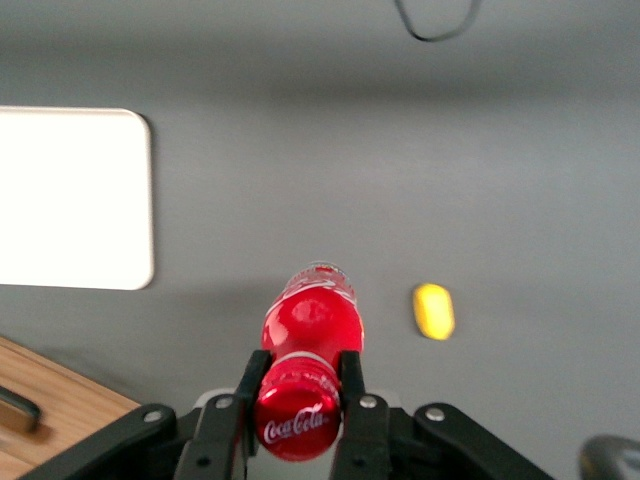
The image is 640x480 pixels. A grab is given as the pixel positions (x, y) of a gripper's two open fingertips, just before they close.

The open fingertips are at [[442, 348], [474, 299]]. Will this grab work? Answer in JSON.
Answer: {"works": false, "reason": "misses"}

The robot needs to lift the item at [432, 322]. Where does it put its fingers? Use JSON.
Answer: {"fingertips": [[408, 312], [453, 306]]}

